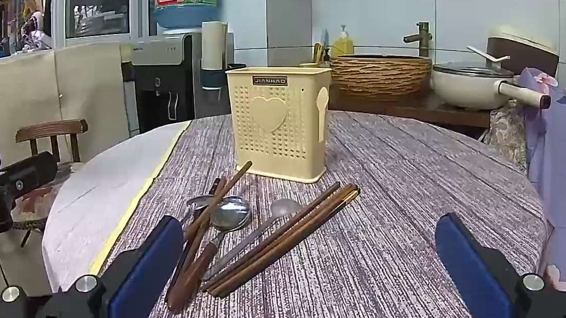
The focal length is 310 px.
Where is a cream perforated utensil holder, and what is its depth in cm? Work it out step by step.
Position in the image: (279, 105)
Edge pixels: (274, 176), (279, 67)
Span in pixels = sqrt((279 - 274)**2 + (176 - 67)**2) = 109 px
Physical span ~ 15.7 cm
Depth = focal length * physical span / span in pixels = 310 * 15.7 / 109 = 44.7 cm
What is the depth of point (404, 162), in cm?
49.7
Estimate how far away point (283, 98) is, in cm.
41.1
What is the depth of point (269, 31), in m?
1.144
